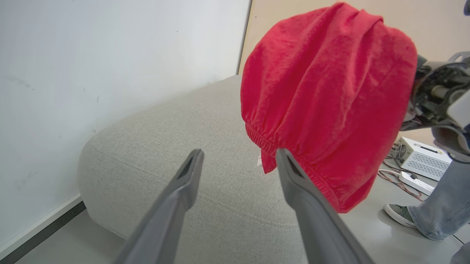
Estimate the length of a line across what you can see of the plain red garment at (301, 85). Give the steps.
Physical size: about 14.9 cm
Edges: (247, 58), (397, 133)
Size in the image = sqrt((397 - 247)^2 + (133 - 58)^2) = 168 px
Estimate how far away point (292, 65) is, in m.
0.162
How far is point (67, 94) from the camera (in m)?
0.430
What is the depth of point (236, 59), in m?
1.485
